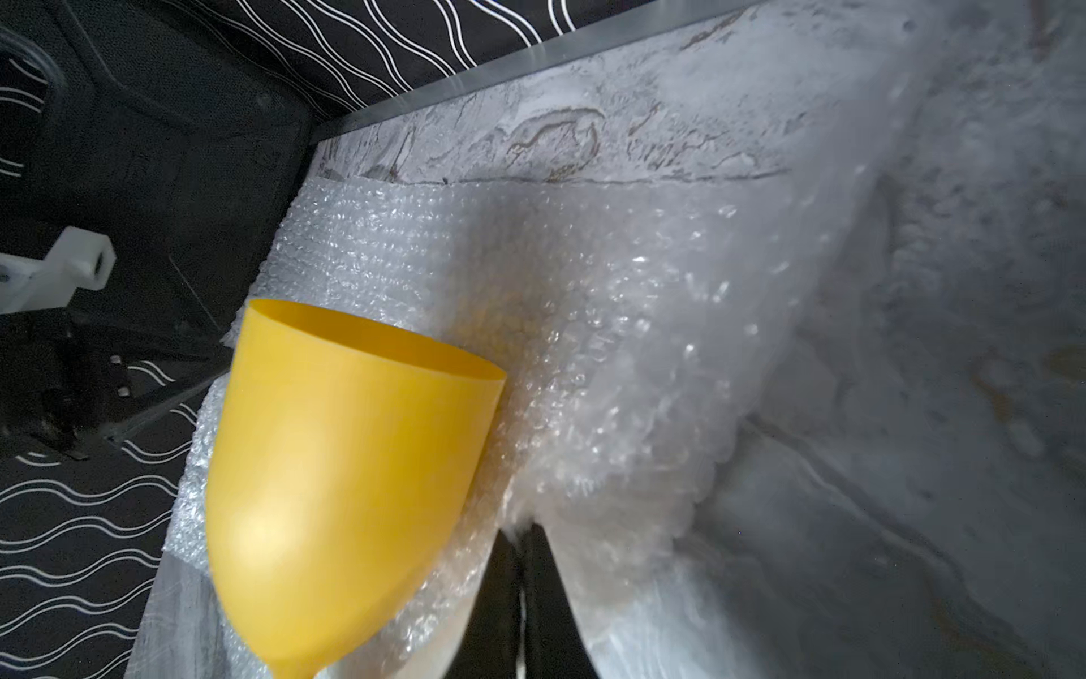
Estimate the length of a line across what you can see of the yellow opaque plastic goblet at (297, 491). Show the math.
Actual span ≈ 7.2 cm
Endpoints: (210, 466), (449, 536)
Span in the image = √((449 − 210)² + (536 − 466)²) = 249 px
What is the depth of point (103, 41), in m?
0.264
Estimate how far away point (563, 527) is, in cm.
12.1
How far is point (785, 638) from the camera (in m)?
0.083
